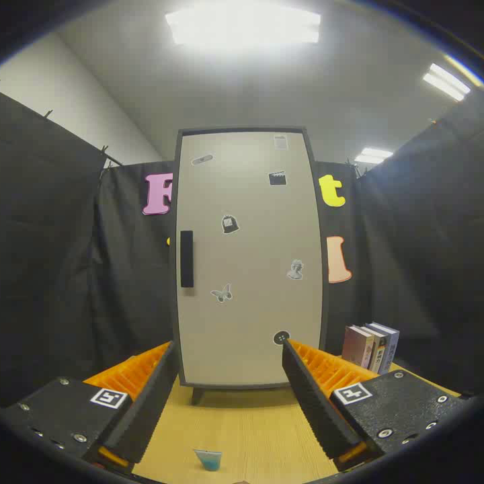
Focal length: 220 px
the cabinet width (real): 338 mm
